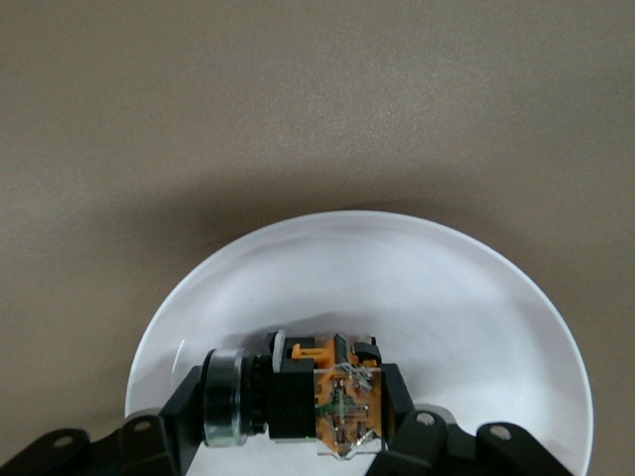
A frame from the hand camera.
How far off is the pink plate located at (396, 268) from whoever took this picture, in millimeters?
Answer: 155
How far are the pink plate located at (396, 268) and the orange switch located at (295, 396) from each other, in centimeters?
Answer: 6.2
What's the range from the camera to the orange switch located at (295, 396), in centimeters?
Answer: 13.3
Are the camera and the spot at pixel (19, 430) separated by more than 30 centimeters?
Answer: No
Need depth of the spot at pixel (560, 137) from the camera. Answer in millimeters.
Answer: 149
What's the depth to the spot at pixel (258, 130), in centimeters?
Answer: 15.2
